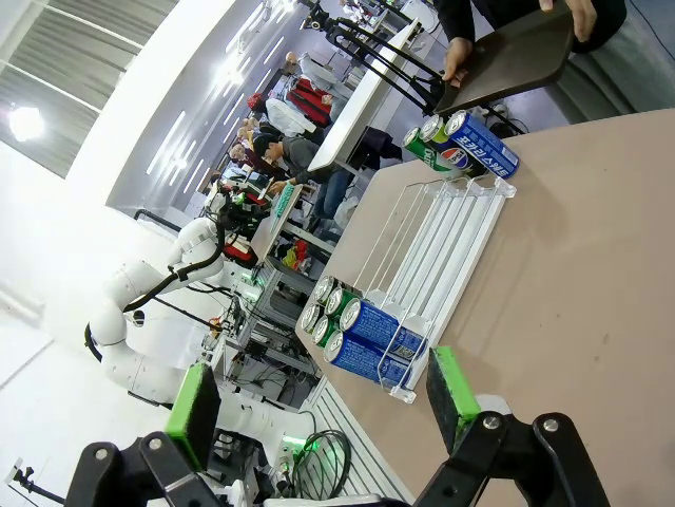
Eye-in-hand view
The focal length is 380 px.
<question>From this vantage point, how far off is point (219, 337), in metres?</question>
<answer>2.764 metres</answer>
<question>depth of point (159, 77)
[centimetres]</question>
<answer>362.6 centimetres</answer>
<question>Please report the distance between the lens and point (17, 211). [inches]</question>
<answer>125.6 inches</answer>
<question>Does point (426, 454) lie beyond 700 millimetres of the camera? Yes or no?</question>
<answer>no</answer>
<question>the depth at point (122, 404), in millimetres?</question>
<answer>3176 millimetres</answer>
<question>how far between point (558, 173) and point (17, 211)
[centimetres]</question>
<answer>477.5 centimetres</answer>
